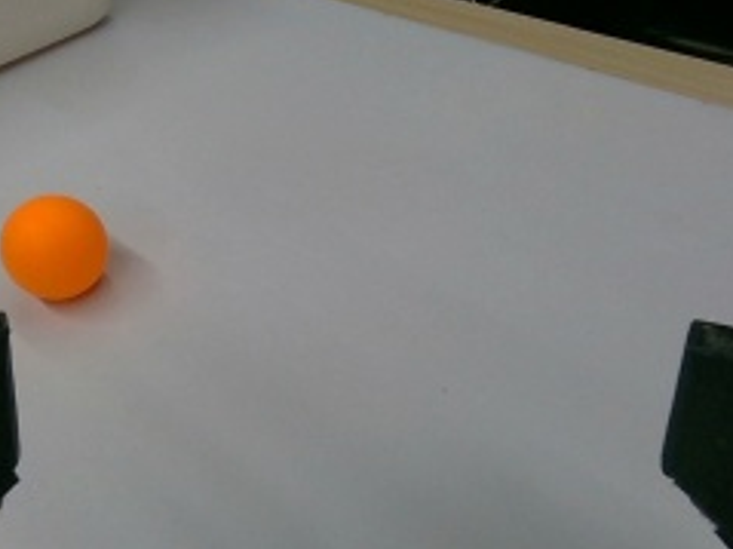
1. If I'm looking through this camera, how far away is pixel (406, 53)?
Close to 40.2 centimeters.
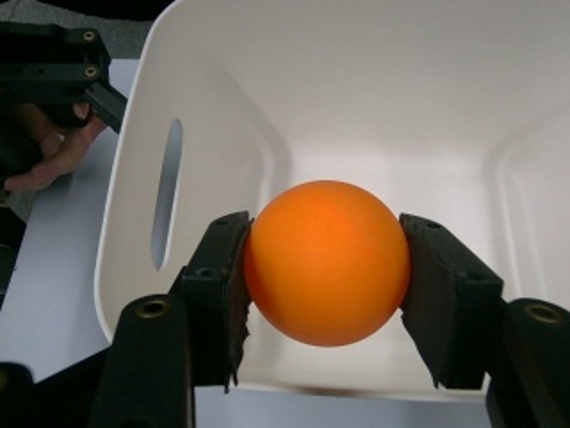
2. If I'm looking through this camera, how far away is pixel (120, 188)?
Close to 15.0 centimeters.
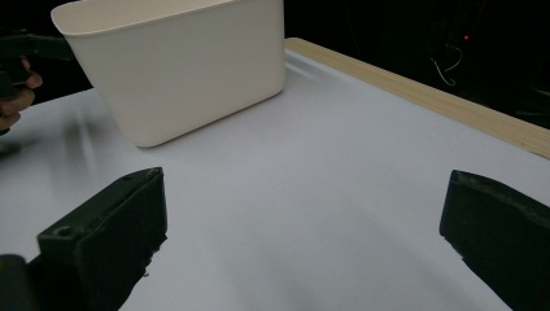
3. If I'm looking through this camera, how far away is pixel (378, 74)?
Close to 51.0 centimeters.
